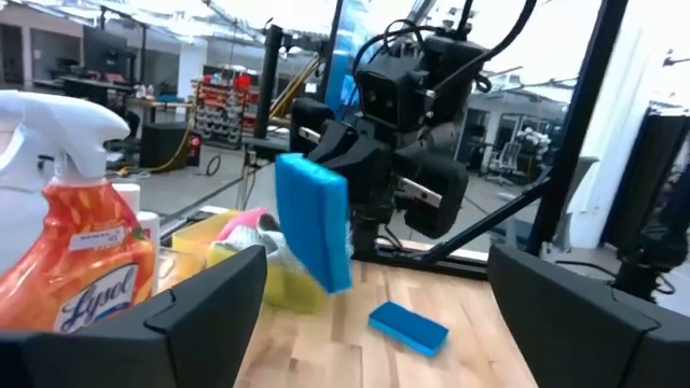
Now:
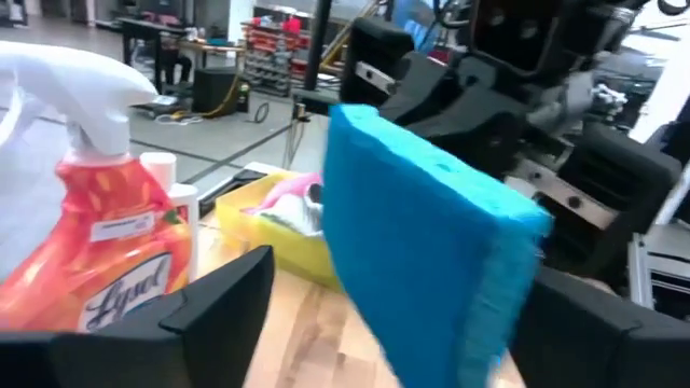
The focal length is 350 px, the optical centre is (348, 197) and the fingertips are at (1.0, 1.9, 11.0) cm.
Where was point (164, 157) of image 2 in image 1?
[129, 187]
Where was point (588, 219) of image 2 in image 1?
[431, 203]
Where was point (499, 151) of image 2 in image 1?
[379, 171]
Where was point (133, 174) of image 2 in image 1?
[107, 194]
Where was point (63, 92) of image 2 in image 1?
[58, 126]
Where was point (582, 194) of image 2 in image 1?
[426, 190]
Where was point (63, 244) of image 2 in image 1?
[44, 253]
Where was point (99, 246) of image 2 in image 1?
[77, 254]
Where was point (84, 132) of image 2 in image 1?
[70, 158]
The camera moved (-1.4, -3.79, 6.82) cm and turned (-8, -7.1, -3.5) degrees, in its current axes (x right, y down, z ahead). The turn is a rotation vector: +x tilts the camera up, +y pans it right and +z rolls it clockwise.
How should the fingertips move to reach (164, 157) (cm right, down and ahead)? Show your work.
Match in image 1: (129, 187)
Lens distortion: small
With the camera's turn undone = (129, 187) rotated by (8, 7.1, 3.5) degrees = (185, 128)
Shift in y = 128 − 157 = -29 px
Pixels from centre = 128 − 197 = -69 px
Depth = (focal length × move down − pixels from centre × move ahead) / shift = (350 × (-3.79) − (-69) × 6.82) / (-29) = (-1326.5 − (-470.58)) / (-29) = -855.92 / (-29) = 29.5 cm
Right of the camera ≈ -15.6 cm
Down from the camera ≈ -3.3 cm
From the fingertips = (right, down, depth) − fingertips = (-15.6, -3.3, 29.5) − (1.0, 1.9, 11.0) = (-16.6, -5.2, 18.5) cm
If I closed now, would that point be between the fingertips? no
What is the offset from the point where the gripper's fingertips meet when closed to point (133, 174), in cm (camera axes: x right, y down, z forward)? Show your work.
Match in image 1: (107, 194)
Lens distortion: small
With the camera's turn undone = (107, 194) rotated by (8, 7.1, 3.5) degrees = (166, 134)
Shift in y = 134 − 174 = -40 px
Pixels from centre = 134 − 197 = -63 px
Depth = (focal length × move down − pixels from centre × move ahead) / shift = (350 × (-3.79) − (-63) × 6.82) / (-40) = (-1326.5 − (-429.66)) / (-40) = -896.84 / (-40) = 22.4 cm
Right of the camera ≈ -13.9 cm
Down from the camera ≈ -1.5 cm
From the fingertips = (right, down, depth) − fingertips = (-13.9, -1.5, 22.4) − (1.0, 1.9, 11.0) = (-14.9, -3.4, 11.4) cm
If I closed now, would that point be between the fingertips? no
